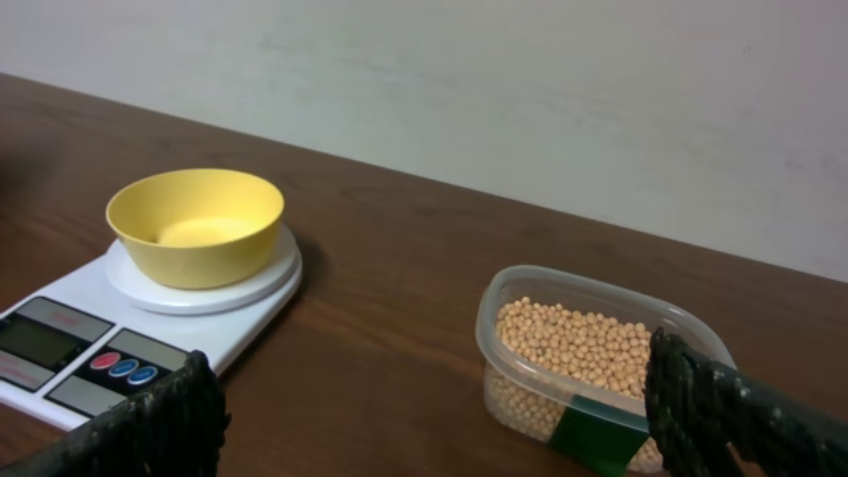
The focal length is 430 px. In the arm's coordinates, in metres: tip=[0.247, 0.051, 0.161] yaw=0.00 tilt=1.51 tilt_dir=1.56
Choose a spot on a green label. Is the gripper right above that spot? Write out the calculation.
Green label: pixel (599, 439)
Going straight down, the gripper lands: below the picture
Offset right in the picture ≈ 0.120 m
Offset up in the picture ≈ 0.093 m
Picture right, in the arm's axes = (cos(yaw), sin(yaw)) = (cos(0.00), sin(0.00)) = (1.000, 0.000)
Picture up, in the arm's axes = (-sin(yaw), cos(yaw)) = (0.000, 1.000)
Move = offset right · picture right + offset up · picture up = 0.120 · (1.000, 0.000) + 0.093 · (0.000, 1.000) = (0.120, 0.093) m
Goal = tip + move = (0.247, 0.051) + (0.120, 0.093) = (0.367, 0.144) m
Length of the move = √(0.120² + 0.093²) = 0.152 m
Lined up (within 0.02 m)? 0.152 ≥ 0.02, so no
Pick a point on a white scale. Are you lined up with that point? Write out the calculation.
White scale: pixel (104, 330)
Going straight down, the gripper lands: below the picture
Offset right in the picture ≈ -0.192 m
Offset up in the picture ≈ 0.152 m
Picture right, in the arm's axes = (cos(yaw), sin(yaw)) = (cos(0.00), sin(0.00)) = (1.000, 0.000)
Picture up, in the arm's axes = (-sin(yaw), cos(yaw)) = (0.000, 1.000)
Move = offset right · picture right + offset up · picture up = -0.192 · (1.000, 0.000) + 0.152 · (0.000, 1.000) = (-0.192, 0.152) m
Goal = tip + move = (0.247, 0.051) + (-0.192, 0.152) = (0.055, 0.203) m
Length of the move = √((-0.192)² + 0.152²) = 0.245 m
Lined up (within 0.02 m)? 0.245 ≥ 0.02, so no
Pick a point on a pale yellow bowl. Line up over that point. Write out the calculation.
Pale yellow bowl: pixel (192, 217)
Going straight down, the gripper lands: below the picture
Offset right in the picture ≈ -0.180 m
Offset up in the picture ≈ 0.259 m
Picture right, in the arm's axes = (cos(yaw), sin(yaw)) = (cos(0.00), sin(0.00)) = (1.000, 0.000)
Picture up, in the arm's axes = (-sin(yaw), cos(yaw)) = (0.000, 1.000)
Move = offset right · picture right + offset up · picture up = -0.180 · (1.000, 0.000) + 0.259 · (0.000, 1.000) = (-0.180, 0.259) m
Goal = tip + move = (0.247, 0.051) + (-0.180, 0.259) = (0.067, 0.310) m
Length of the move = √((-0.180)² + 0.259²) = 0.315 m
Already lined up (within 0.02 m)? 0.315 ≥ 0.02, so no
